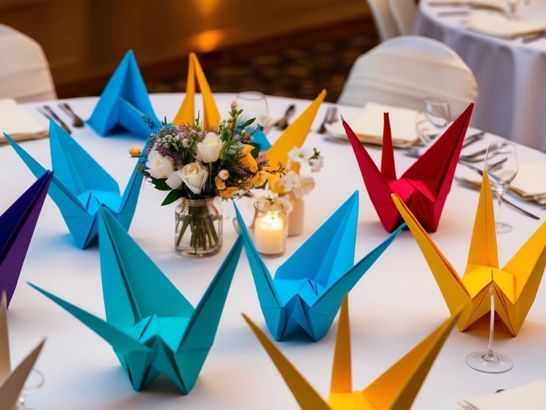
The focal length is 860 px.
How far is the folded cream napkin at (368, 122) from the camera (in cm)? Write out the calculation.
Edges: (327, 126), (419, 141)
Real span ≈ 31.1 cm
Apparent span = sqrt((419 - 327)^2 + (141 - 126)^2) = 93 px
Depth = focal length * real span / apparent span = 860 * 31.1 / 93 = 287.6 cm
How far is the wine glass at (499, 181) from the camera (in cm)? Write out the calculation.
Edges: (506, 141), (496, 232)
Real span ≈ 23.9 cm
Apparent span = sqrt((506 - 496)^2 + (232 - 141)^2) = 92 px
Depth = focal length * real span / apparent span = 860 * 23.9 / 92 = 223.4 cm
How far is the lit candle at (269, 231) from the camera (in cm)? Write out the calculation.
Edges: (269, 211), (269, 257)
Real span ≈ 11.0 cm
Apparent span = 257 - 211 = 46 px
Depth = focal length * real span / apparent span = 860 * 11.0 / 46 = 205.7 cm
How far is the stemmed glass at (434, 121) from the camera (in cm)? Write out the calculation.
Edges: (442, 98), (424, 144)
Real span ≈ 14.6 cm
Apparent span = sqrt((442 - 424)^2 + (144 - 98)^2) = 49 px
Depth = focal length * real span / apparent span = 860 * 14.6 / 49 = 256.2 cm
